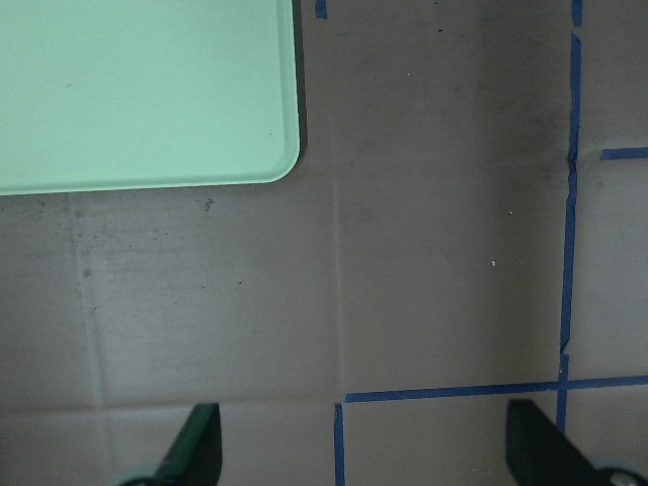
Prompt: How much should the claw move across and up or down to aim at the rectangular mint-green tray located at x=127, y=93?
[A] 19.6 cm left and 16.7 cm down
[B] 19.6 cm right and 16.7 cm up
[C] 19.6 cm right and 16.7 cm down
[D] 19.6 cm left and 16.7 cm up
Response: D

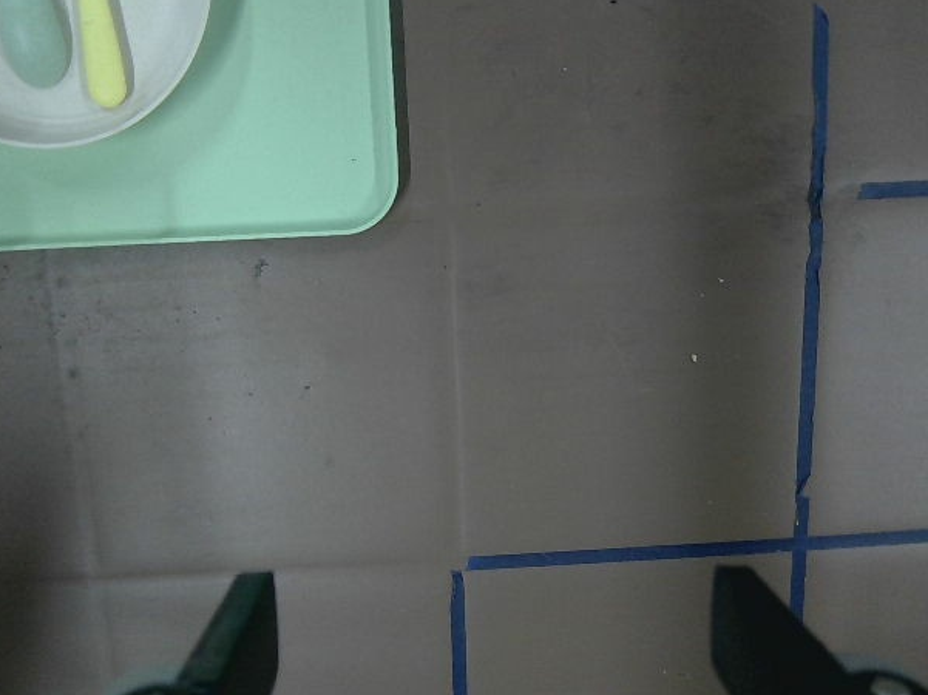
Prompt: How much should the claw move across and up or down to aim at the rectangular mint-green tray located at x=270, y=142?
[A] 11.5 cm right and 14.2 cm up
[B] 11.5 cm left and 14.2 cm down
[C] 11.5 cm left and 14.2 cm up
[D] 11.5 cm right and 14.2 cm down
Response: C

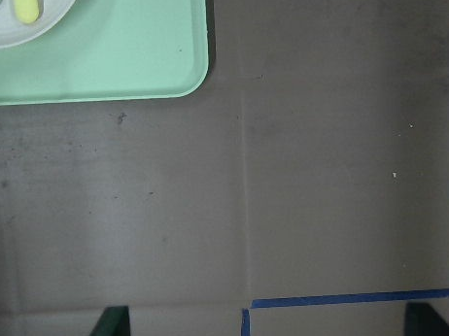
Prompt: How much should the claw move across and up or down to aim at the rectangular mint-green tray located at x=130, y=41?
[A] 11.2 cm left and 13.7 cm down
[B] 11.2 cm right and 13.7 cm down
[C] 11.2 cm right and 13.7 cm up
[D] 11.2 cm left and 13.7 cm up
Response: D

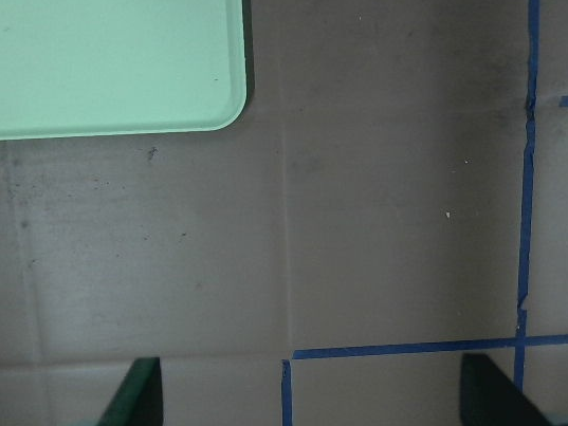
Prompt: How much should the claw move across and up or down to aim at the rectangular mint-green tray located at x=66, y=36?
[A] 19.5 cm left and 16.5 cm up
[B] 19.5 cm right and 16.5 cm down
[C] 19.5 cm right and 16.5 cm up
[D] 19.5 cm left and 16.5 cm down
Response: A

